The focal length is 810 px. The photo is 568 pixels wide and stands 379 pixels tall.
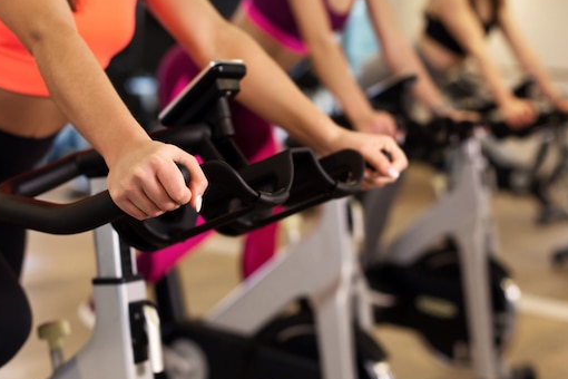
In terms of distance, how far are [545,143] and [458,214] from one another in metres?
3.40

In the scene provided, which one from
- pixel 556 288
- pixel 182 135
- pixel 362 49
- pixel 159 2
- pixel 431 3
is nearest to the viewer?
pixel 182 135

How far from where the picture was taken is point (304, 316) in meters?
2.07

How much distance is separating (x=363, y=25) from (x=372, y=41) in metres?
0.30

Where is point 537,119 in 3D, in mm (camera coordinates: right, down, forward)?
(884, -243, 2809)

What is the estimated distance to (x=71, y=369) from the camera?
1.16 meters

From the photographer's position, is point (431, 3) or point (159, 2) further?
point (431, 3)

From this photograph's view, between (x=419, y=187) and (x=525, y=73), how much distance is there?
12.0 feet

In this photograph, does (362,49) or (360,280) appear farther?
(362,49)

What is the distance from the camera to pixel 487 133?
2767mm

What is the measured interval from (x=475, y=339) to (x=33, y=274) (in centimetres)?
141

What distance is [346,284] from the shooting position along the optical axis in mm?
1960

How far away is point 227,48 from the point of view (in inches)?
54.2

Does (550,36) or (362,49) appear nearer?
(550,36)

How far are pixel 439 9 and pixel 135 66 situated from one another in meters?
4.90

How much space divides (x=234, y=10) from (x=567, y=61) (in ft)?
12.8

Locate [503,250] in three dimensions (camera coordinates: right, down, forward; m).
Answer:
(1.30, 0.36, 4.76)

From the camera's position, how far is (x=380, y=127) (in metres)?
1.84

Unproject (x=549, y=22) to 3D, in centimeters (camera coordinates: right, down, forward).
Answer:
(272, -170, 821)

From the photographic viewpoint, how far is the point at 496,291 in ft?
8.65

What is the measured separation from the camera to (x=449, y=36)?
3.33m

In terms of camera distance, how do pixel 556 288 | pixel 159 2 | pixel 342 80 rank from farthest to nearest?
pixel 556 288
pixel 342 80
pixel 159 2

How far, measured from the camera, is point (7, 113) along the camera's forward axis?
125 centimetres
